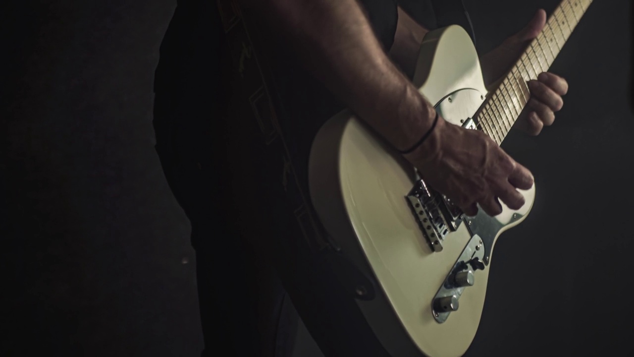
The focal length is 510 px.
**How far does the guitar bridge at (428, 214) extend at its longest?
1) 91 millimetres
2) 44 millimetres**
1

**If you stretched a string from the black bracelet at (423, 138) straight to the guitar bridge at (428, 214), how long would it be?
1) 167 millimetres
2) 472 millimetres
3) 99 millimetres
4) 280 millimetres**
3

